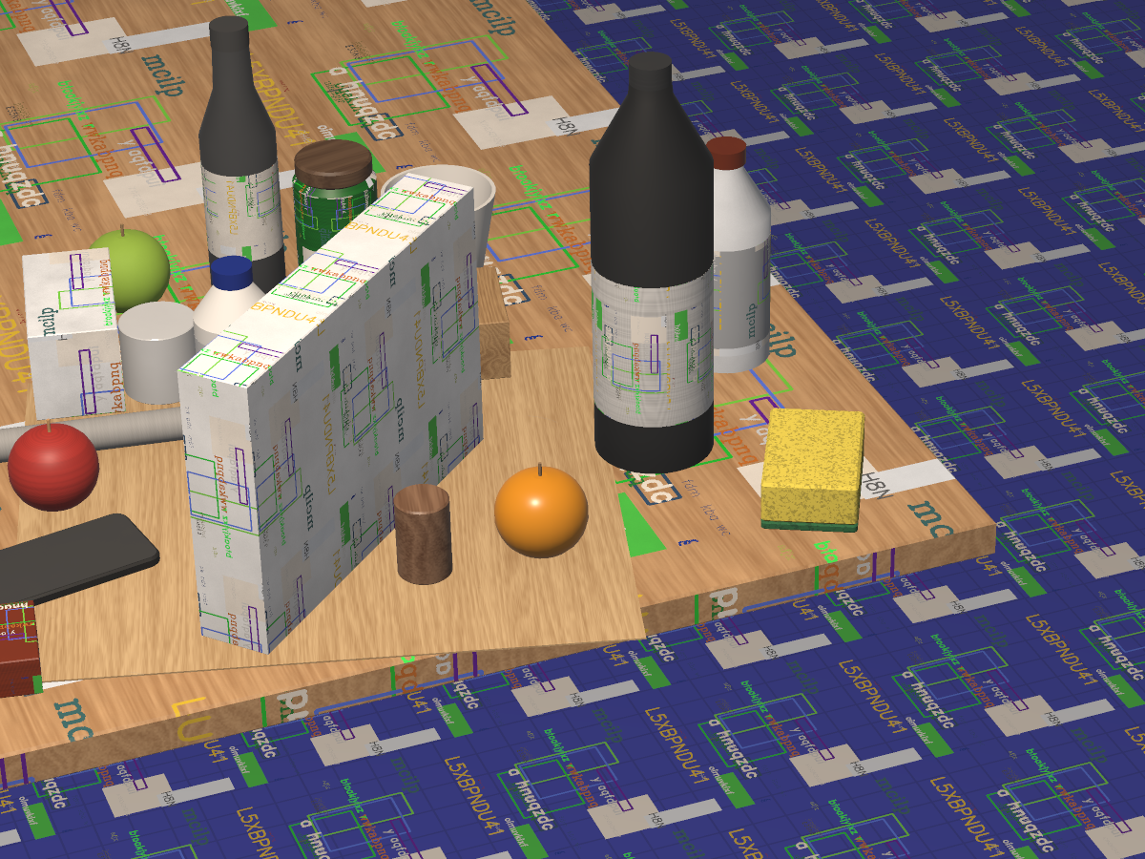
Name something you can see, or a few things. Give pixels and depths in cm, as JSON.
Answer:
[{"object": "cylinder", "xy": [423, 534], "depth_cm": 245.6}, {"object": "box", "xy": [331, 409], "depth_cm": 241.3}]

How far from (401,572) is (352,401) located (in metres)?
0.131

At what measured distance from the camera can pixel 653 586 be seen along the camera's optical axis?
2475 mm

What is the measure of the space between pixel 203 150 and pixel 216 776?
1.176 meters

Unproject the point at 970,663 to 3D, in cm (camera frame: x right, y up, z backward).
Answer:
(43.9, -25.8, -392.9)

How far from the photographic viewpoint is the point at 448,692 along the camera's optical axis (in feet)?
12.806

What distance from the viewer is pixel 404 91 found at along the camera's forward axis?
10.321ft

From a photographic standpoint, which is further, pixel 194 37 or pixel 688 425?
pixel 194 37

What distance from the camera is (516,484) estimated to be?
8.141 feet

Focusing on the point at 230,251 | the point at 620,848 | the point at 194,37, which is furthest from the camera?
the point at 620,848

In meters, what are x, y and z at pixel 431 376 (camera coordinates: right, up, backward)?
(-0.100, 0.038, -2.539)

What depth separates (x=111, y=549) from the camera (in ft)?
8.240

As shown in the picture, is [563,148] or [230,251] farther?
[563,148]

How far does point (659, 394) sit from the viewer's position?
2561 mm

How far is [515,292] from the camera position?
283.3 centimetres

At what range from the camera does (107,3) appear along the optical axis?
3.316 meters

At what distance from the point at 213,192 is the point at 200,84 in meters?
0.409

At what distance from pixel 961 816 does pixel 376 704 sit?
653 mm
